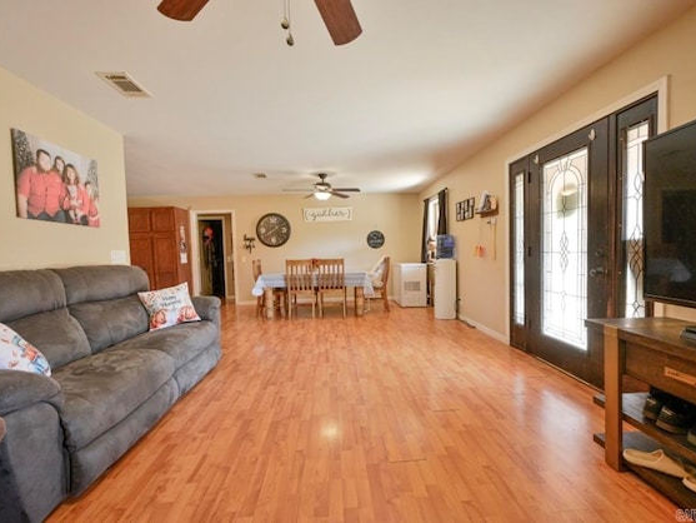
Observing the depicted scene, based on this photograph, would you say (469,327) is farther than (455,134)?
Yes

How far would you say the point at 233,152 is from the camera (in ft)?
12.8

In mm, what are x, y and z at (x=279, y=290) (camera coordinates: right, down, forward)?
(-1219, 523, 5646)

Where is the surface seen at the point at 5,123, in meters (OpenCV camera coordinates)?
(-2.32, -0.94, 2.16)

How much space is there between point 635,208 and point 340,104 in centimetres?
228

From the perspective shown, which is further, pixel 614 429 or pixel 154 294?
pixel 154 294

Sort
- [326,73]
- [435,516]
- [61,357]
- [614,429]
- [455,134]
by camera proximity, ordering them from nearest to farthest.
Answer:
[435,516] → [614,429] → [61,357] → [326,73] → [455,134]

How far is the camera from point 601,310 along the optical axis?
2341mm

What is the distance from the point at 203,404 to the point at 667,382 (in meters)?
2.62

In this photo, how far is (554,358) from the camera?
2.84 metres

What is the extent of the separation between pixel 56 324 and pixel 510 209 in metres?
4.01

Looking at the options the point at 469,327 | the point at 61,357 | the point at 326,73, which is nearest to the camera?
the point at 61,357

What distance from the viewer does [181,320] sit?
9.39ft

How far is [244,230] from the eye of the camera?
680 centimetres

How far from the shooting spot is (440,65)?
86.0 inches

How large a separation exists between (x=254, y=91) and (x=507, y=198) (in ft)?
9.07

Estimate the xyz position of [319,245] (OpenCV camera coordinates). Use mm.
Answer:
(-620, -336, 6886)

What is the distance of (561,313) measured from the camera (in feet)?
9.20

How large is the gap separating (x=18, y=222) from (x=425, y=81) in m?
3.10

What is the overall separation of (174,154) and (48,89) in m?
1.57

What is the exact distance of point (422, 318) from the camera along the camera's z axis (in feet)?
16.6

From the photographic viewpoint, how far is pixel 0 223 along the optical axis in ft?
6.93

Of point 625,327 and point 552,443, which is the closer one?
point 625,327
